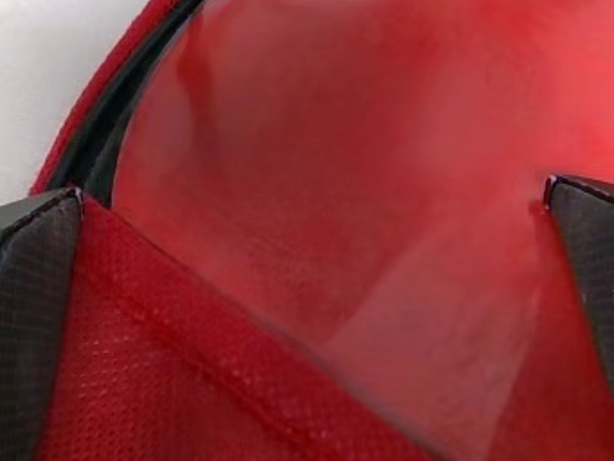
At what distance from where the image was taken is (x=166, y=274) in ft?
0.32

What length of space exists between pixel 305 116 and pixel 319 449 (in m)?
0.05

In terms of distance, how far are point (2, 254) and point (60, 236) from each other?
19mm

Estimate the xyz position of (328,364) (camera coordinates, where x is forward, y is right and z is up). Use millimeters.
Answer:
(95, 3, -17)

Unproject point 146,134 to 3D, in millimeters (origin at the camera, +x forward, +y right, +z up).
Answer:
(105, -24, 15)

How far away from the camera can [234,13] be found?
0.11 meters

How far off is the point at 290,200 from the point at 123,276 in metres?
0.03

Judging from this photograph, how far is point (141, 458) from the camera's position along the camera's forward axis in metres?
0.09

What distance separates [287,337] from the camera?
0.10 meters

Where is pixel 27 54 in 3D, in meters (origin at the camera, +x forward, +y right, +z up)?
(0.132, -0.055, 0.034)

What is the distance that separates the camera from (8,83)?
0.13 metres

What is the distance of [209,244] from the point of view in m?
0.10

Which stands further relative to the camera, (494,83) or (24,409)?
(494,83)

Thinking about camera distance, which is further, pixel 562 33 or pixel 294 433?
pixel 562 33

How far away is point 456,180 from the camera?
0.351ft

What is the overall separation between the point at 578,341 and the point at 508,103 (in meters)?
0.04

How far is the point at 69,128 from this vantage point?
11.1cm

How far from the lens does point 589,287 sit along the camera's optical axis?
9.6 centimetres

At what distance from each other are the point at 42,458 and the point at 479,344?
2.23 inches

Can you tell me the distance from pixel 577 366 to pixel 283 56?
0.06 m
